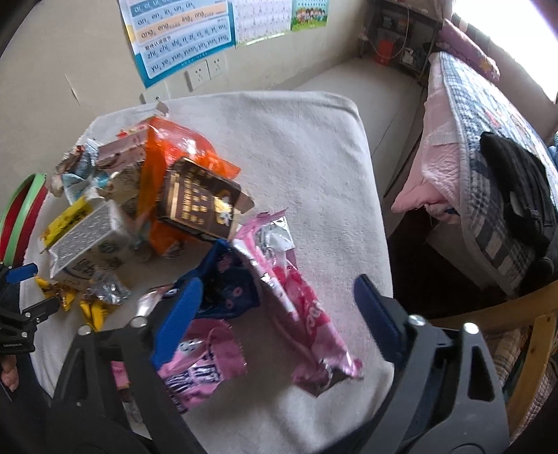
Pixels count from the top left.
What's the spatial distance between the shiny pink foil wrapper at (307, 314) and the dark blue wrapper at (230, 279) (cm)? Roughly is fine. 6 centimetres
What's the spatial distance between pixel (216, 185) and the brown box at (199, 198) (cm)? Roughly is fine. 2 centimetres
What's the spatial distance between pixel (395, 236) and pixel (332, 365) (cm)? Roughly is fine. 27 centimetres
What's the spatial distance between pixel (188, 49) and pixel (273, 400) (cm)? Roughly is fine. 84 centimetres
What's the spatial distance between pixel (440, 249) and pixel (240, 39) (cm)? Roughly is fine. 93 centimetres
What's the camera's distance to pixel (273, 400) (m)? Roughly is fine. 0.13 metres
